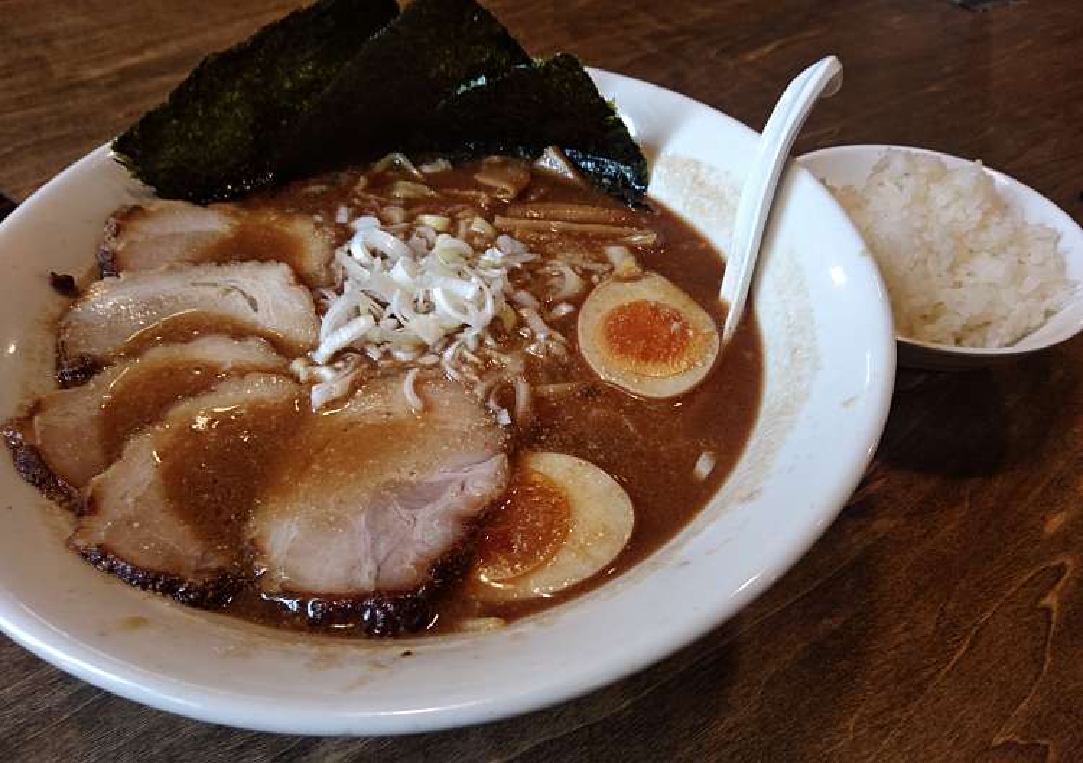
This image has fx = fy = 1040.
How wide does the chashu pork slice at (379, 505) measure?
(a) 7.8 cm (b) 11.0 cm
(a) 7.8 cm
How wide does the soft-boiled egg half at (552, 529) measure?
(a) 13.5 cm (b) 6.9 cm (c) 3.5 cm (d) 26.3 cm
(c) 3.5 cm
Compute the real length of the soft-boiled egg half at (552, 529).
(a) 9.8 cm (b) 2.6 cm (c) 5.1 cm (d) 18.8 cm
(c) 5.1 cm
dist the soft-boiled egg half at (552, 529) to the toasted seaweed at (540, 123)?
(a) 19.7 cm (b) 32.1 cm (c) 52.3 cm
(a) 19.7 cm
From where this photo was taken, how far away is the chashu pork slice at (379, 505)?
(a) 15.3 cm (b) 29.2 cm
(b) 29.2 cm
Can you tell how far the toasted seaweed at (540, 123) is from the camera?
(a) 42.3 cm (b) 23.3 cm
(a) 42.3 cm
